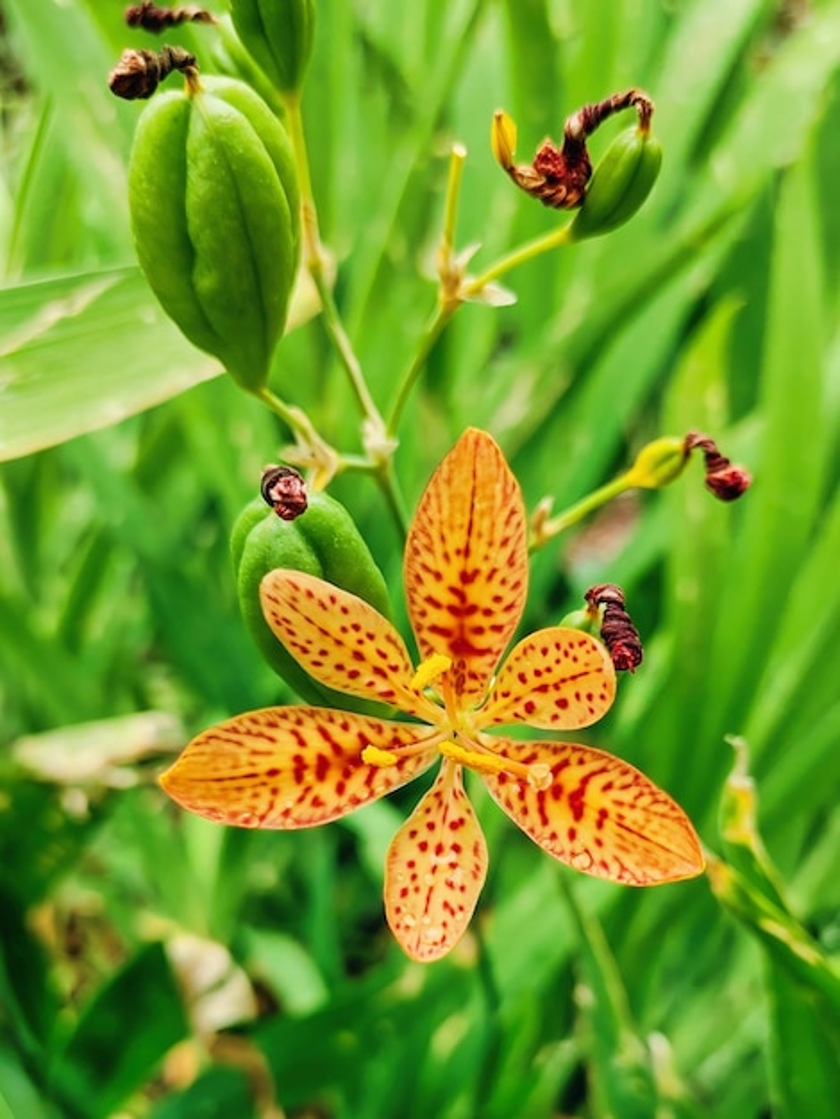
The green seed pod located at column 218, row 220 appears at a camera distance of 16 centimetres.
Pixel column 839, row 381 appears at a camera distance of 27 centimetres.
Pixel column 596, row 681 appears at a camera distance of 16 centimetres.
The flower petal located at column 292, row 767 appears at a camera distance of 17 centimetres.
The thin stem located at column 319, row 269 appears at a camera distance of 19 centimetres.
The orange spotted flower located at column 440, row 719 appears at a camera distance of 18 centimetres.
